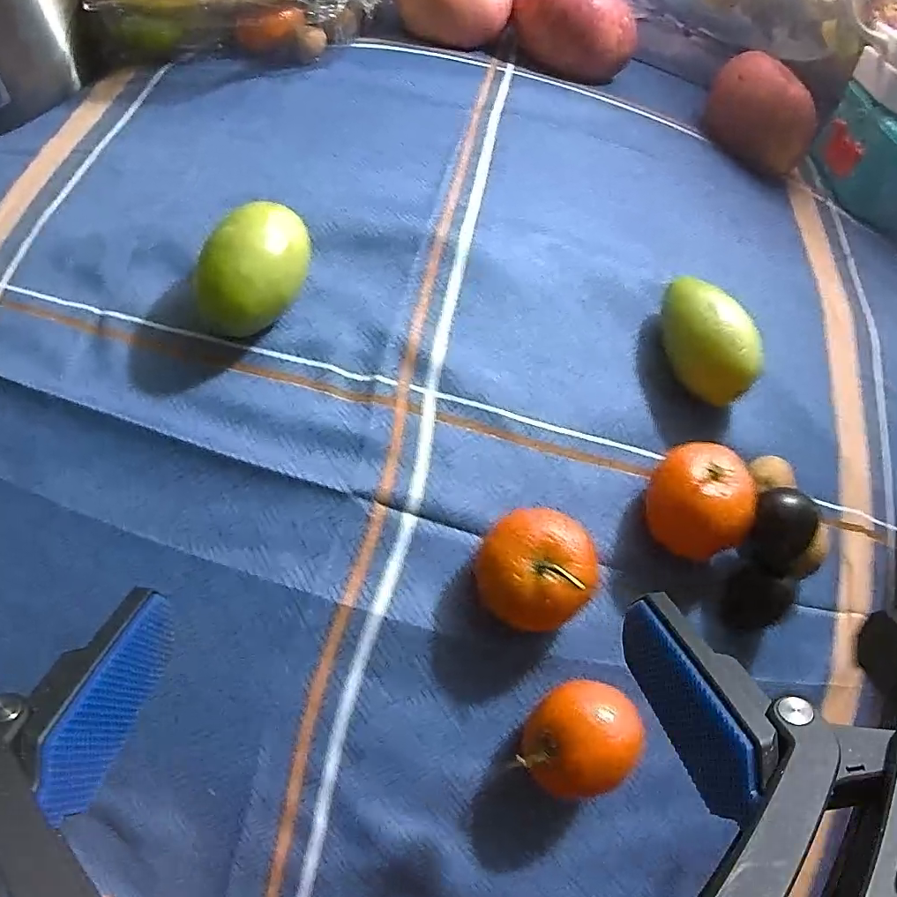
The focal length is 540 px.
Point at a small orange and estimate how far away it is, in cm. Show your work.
Location: (534, 567)
Edge pixels: (500, 617), (573, 519)
Apparent span = √((573 - 500)² + (617 - 519)²) = 122 px
Physical span ≈ 3.5 cm
Depth = focal length · physical span / apparent span = 540 · 3.5 / 122 = 15.5 cm
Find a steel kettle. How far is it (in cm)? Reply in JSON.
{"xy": [4, 62], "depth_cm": 20.1}
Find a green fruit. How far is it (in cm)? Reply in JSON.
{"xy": [710, 336], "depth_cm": 17.1}
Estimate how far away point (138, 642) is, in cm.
9.1
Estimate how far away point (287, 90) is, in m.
0.25
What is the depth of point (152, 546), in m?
0.16
